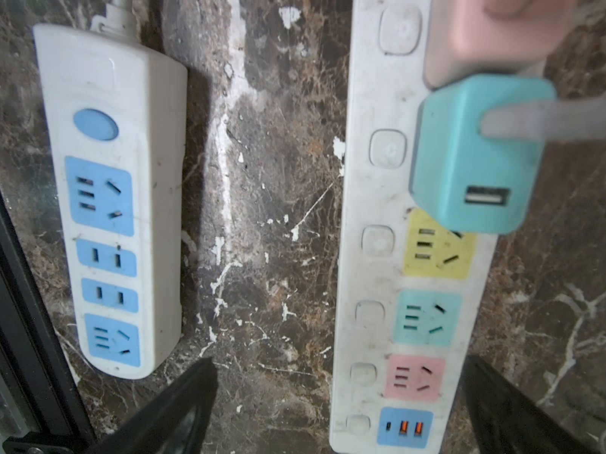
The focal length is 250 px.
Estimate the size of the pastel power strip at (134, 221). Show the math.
Physical span ≈ 17.6 cm
Opposite edges: (107, 33), (156, 367)
Span in pixels = √((156 − 107)² + (367 − 33)²) = 338 px
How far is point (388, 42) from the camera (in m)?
0.10
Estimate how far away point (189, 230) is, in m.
0.16
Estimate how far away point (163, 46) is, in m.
0.13
